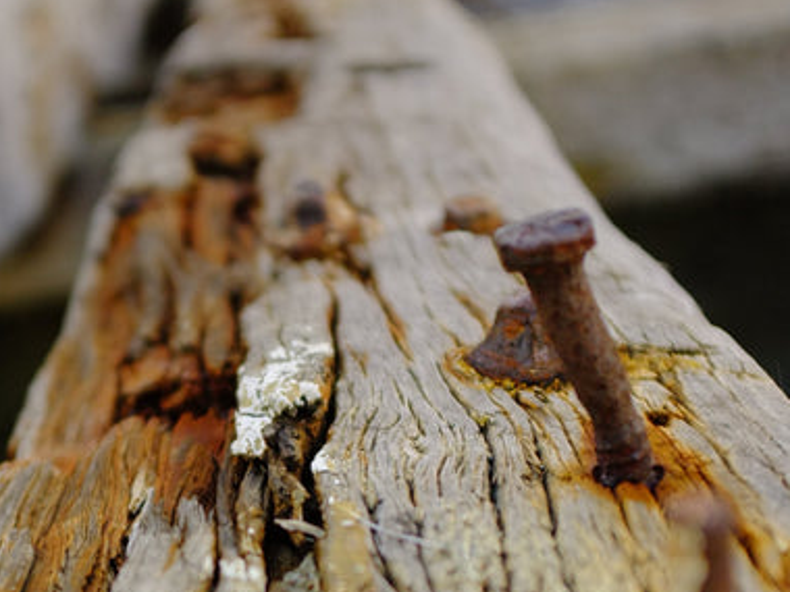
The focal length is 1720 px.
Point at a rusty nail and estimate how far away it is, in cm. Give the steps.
Location: (581, 337)
Opposite edges: (535, 214), (649, 487)
Apparent span = √((649 - 535)² + (487 - 214)²) = 296 px
Actual span ≈ 4.2 cm
Distance = focal length × actual span / apparent span = 1720 × 4.2 / 296 = 24.4 cm
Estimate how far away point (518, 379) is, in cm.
27.8
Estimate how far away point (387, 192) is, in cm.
36.4
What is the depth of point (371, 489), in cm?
25.2
